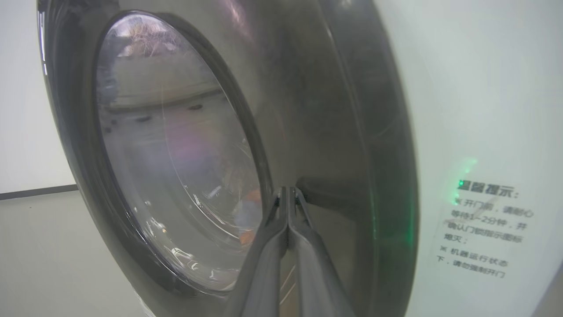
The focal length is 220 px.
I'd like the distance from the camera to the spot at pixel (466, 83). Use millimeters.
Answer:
Around 72 mm
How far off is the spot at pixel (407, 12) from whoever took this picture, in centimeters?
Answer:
Around 7.5 cm
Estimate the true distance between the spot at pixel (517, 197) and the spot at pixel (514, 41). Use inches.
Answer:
Around 2.1 in
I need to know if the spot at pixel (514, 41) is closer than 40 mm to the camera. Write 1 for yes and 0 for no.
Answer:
0
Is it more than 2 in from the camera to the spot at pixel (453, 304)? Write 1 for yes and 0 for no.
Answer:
1
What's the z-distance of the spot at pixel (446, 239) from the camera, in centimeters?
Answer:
Around 8.9 cm
